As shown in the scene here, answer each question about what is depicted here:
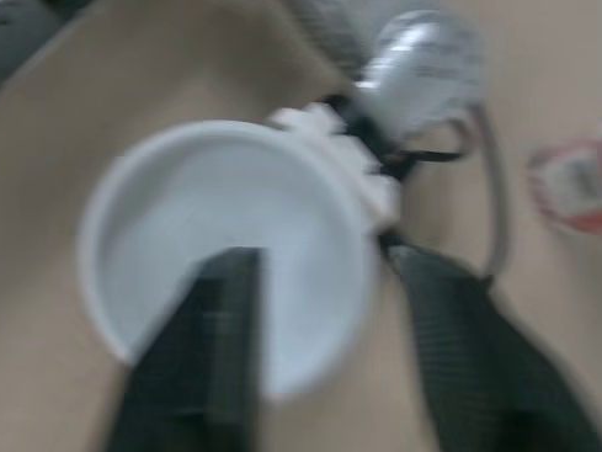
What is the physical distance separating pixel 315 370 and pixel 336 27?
0.630 feet

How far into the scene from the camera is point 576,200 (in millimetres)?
325

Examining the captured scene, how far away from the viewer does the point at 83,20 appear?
271 mm

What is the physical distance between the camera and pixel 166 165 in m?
0.112

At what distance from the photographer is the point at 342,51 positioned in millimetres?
255

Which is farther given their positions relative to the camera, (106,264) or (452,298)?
(106,264)

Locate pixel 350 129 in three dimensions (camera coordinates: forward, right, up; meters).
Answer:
(0.240, 0.024, 0.048)

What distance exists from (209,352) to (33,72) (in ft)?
0.834

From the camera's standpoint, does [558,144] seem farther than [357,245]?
Yes

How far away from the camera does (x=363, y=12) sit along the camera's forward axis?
23.7 centimetres

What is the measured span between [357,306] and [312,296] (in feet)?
0.040

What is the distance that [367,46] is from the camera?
240mm

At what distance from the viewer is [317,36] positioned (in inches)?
10.52

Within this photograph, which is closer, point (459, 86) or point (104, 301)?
point (104, 301)

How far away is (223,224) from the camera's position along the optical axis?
11.9 centimetres

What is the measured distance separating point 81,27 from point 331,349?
0.251 m

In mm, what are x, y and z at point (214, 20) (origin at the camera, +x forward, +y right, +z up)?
(297, -54, 129)
